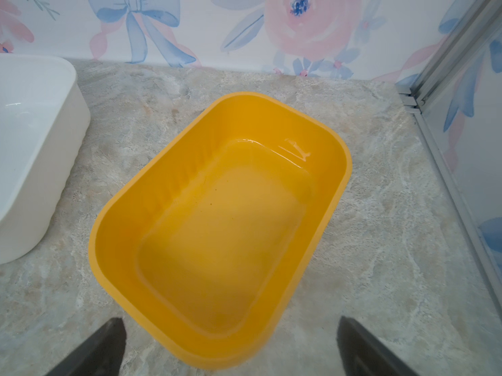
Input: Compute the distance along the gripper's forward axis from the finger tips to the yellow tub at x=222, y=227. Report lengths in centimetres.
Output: Approximately 15.3 cm.
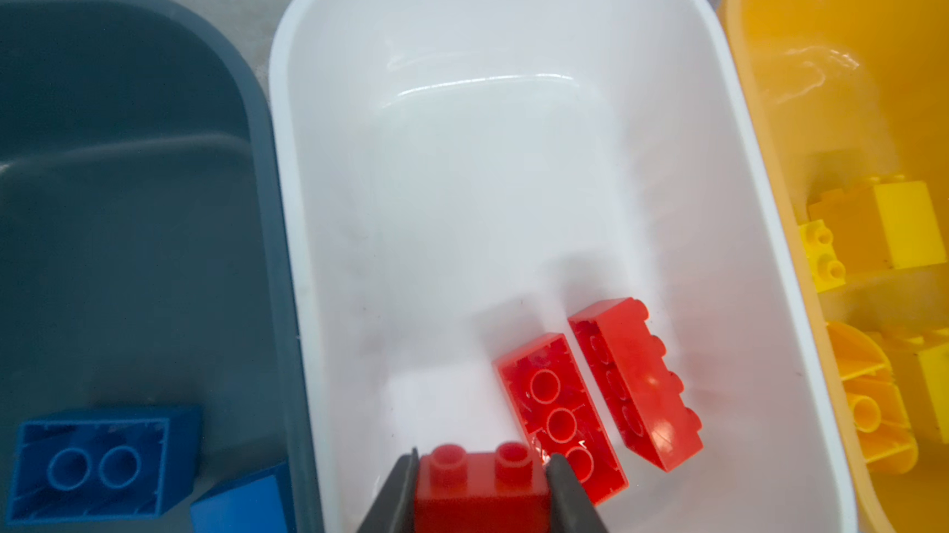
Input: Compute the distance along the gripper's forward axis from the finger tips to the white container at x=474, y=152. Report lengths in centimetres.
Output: Approximately 12.8 cm.
